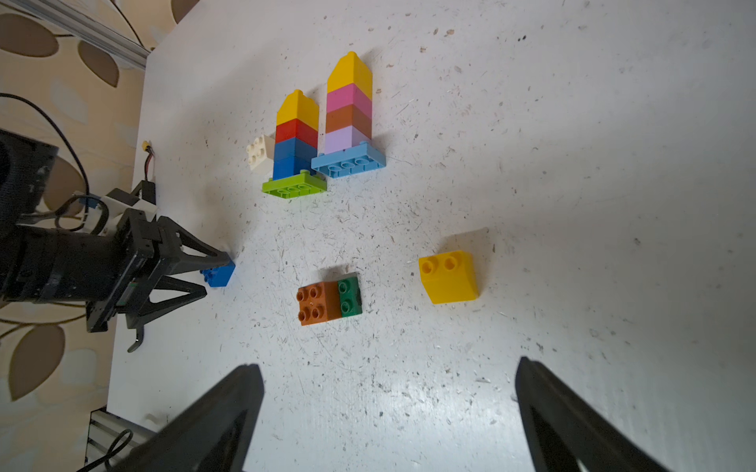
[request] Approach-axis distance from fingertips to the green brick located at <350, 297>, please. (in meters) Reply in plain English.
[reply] The forward distance from the fingertips along the tool axis to the green brick located at <350, 297> is 0.125 meters.
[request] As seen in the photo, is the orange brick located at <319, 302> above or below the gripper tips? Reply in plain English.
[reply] In the photo, the orange brick located at <319, 302> is above the gripper tips.
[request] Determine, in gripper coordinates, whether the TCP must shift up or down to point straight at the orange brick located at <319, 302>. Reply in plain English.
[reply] In the gripper frame, pointing straight at the orange brick located at <319, 302> requires the gripper to move down.
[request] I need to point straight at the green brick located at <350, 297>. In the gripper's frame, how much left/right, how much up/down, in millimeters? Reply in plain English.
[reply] Aligning the claw with the green brick located at <350, 297> in the gripper frame takes 31 millimeters left and 68 millimeters down.
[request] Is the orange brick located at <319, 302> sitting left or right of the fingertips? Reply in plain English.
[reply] In this image, the orange brick located at <319, 302> sits on the gripper's left.
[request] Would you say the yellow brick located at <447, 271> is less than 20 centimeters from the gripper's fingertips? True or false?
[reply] true
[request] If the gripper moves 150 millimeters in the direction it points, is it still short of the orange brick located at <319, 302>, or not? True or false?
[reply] false
